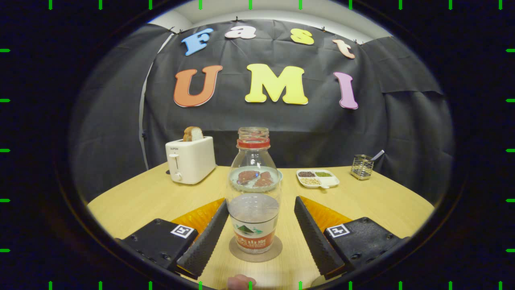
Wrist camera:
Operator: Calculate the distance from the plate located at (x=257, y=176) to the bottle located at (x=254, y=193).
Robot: 1.8 centimetres
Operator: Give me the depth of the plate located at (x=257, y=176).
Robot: 11.2 centimetres
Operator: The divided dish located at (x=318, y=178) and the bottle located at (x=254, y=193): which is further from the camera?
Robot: The divided dish
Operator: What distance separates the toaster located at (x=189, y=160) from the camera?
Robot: 38.0 centimetres
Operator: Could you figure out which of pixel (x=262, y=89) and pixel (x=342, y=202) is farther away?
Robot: Pixel (x=262, y=89)
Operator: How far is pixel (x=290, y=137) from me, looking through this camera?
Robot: 67.3 centimetres
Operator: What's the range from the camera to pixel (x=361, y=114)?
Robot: 69.3 centimetres
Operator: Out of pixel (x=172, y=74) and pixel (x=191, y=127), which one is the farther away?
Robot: Pixel (x=172, y=74)
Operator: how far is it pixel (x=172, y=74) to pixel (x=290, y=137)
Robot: 88.8 centimetres
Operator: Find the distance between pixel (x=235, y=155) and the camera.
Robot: 66.3 centimetres
